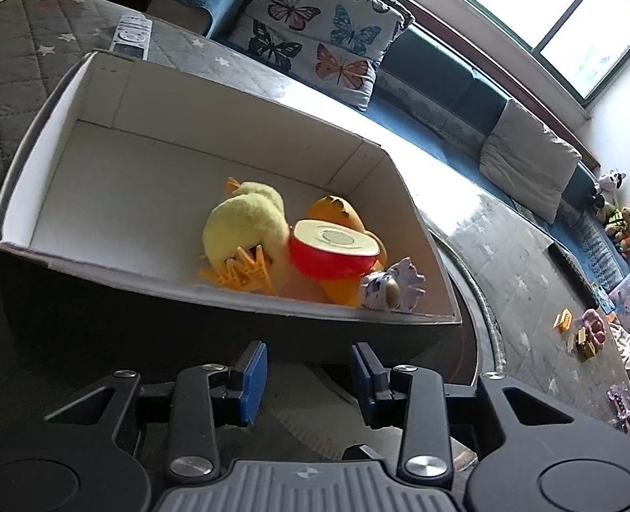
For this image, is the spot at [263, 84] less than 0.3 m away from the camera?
no
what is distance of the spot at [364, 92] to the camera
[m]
About 1.51 m from the camera.
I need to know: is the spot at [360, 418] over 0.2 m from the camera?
yes
